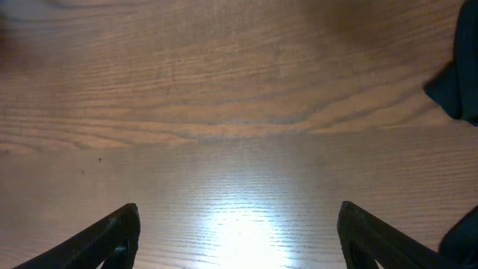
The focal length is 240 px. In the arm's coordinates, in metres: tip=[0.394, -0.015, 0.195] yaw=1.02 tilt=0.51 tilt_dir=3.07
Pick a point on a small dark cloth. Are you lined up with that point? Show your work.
Small dark cloth: at (452, 89)
Going straight down, the gripper lands at: (280, 165)
Gap right in the image ~ 0.171 m
Gap up in the image ~ 0.083 m
Image right, in the arm's axes = (cos(yaw), sin(yaw)) = (cos(1.02), sin(1.02)) = (0.523, 0.852)
Image up, in the arm's axes = (-sin(yaw), cos(yaw)) = (-0.852, 0.523)
Move = gap right * image right + gap up * image up = 0.171 * (0.523, 0.852) + 0.083 * (-0.852, 0.523) = (0.019, 0.189) m
Goal = tip + move = (0.394, -0.015) + (0.019, 0.189) = (0.413, 0.174) m
Length of the move = sqrt(0.019**2 + 0.189**2) = 0.190 m
Lined up (within 0.02 m)? 0.190 >= 0.02, so no
